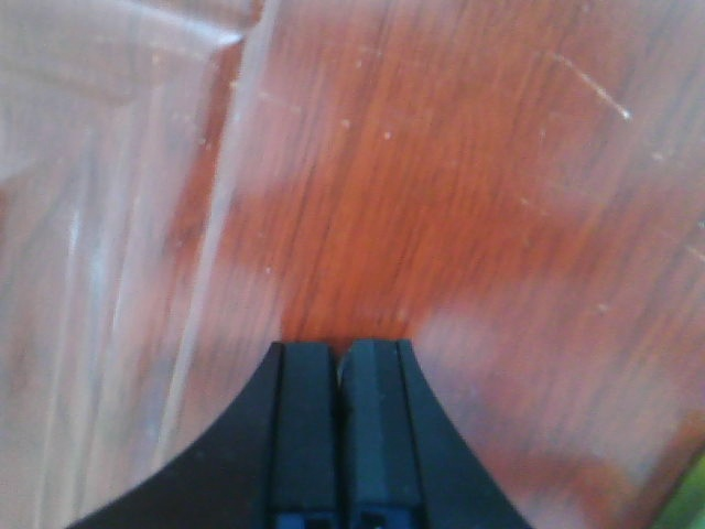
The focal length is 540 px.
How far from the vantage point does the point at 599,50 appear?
94 mm

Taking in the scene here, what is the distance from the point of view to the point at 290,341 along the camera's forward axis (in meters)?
0.12

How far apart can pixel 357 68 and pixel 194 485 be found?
0.07 metres

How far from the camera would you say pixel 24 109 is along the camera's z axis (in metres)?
0.10

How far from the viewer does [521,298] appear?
0.11 meters

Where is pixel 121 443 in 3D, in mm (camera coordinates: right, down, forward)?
(-54, 50, 136)

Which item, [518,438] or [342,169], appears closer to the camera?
[342,169]

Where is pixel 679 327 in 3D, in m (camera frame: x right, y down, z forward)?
(0.069, 0.018, 0.112)

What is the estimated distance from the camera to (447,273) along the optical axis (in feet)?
0.37

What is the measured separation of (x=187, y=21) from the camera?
3.81 inches

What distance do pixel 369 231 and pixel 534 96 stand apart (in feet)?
0.13

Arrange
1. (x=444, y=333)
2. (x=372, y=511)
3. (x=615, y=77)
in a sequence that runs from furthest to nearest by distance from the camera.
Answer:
1. (x=444, y=333)
2. (x=615, y=77)
3. (x=372, y=511)

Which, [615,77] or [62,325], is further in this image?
[62,325]

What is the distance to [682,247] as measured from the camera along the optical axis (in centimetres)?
10.6

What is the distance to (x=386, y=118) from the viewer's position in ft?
0.33

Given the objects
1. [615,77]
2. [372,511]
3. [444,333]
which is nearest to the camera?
[372,511]

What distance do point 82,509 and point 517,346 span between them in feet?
0.39

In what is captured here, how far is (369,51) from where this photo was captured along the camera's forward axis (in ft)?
0.32

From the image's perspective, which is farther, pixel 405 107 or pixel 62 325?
pixel 62 325

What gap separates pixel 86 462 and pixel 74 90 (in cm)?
9.2

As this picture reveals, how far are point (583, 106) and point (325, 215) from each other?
0.05 m

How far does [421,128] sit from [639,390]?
0.07 metres

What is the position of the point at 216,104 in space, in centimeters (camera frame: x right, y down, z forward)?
(-2.3, -2.6, 10.2)
